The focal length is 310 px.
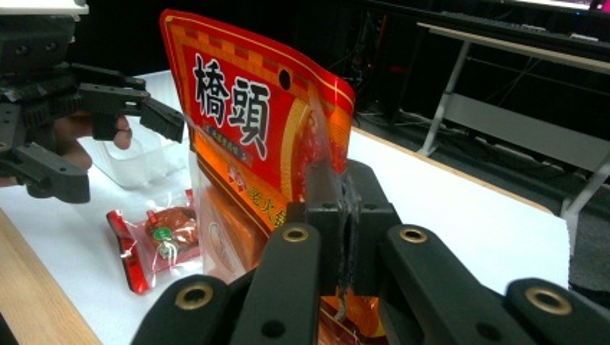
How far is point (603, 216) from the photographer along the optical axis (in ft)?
5.172

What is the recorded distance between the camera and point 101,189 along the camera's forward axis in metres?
0.400

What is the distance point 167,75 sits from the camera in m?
0.514

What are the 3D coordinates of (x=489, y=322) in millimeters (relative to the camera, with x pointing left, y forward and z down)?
(-29, 48, 23)

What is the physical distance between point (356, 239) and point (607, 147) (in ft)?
6.123

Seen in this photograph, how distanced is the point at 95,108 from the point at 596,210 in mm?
2178

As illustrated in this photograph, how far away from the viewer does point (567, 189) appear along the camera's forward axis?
1.753m

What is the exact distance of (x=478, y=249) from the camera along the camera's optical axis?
38.9cm

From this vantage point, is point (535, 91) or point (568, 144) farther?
point (535, 91)

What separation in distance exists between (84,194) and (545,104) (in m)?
2.084

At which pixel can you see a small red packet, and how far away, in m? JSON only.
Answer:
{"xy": [158, 237], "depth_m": 0.318}

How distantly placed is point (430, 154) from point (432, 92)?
46.0 centimetres

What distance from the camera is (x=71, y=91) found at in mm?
233

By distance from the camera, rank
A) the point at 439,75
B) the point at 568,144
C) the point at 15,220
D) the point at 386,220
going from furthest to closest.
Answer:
the point at 439,75, the point at 568,144, the point at 15,220, the point at 386,220

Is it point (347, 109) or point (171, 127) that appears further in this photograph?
point (171, 127)

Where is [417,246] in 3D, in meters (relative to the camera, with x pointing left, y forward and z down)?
(-0.025, 0.068, 0.016)

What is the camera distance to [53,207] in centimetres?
36.5

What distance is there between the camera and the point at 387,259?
0.072 m
